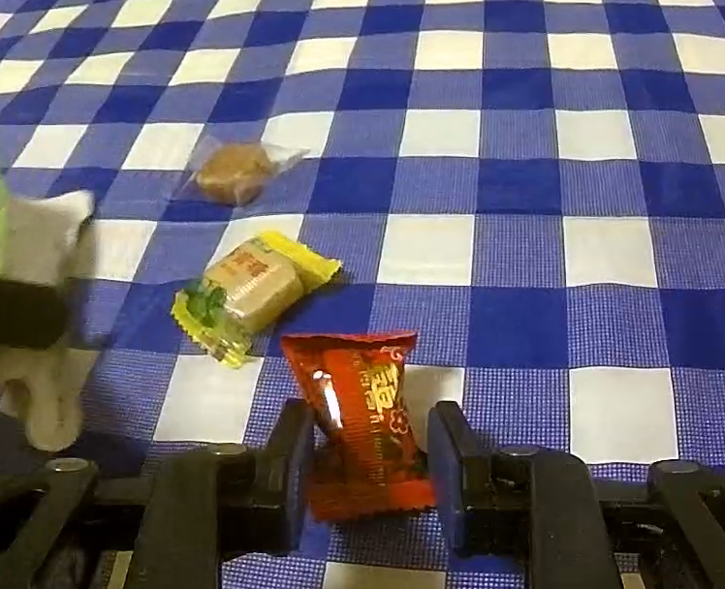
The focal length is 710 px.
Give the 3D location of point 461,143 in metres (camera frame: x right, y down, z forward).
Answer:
(0.034, -0.051, 0.244)

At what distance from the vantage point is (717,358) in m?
0.18

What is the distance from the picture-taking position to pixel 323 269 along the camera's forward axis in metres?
0.21

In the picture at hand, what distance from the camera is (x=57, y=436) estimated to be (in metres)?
0.19

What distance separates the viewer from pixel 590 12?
0.29m

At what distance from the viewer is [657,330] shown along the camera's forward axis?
0.19 m

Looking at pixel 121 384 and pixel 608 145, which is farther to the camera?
pixel 608 145

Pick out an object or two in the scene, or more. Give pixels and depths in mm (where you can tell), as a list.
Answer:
- packet (32, 233)
- red sweet (363, 426): 141 mm
- yellow sweet (252, 296): 199 mm

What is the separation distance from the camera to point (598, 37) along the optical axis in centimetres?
27.7

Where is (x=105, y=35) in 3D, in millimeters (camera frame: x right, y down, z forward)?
(-132, -130, 336)

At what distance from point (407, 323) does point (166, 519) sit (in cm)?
12.9

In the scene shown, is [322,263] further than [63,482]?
Yes

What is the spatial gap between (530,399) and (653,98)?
0.14 m

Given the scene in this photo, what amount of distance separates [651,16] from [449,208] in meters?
0.15

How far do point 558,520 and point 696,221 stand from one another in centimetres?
16.1

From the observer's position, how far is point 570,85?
0.846 ft

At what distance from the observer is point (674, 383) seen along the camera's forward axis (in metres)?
0.17

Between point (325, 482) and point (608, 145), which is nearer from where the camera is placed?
point (325, 482)
